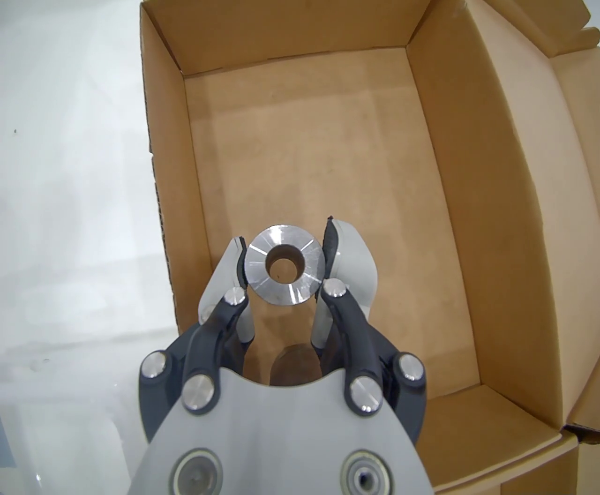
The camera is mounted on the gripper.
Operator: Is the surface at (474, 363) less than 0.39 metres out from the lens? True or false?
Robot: true
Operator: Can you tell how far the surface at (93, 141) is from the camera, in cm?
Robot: It's about 18.5 centimetres away.
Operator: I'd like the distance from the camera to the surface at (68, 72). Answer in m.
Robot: About 0.189 metres.
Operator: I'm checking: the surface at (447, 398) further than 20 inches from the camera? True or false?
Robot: false
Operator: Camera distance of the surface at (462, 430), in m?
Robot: 0.139 metres, roughly.
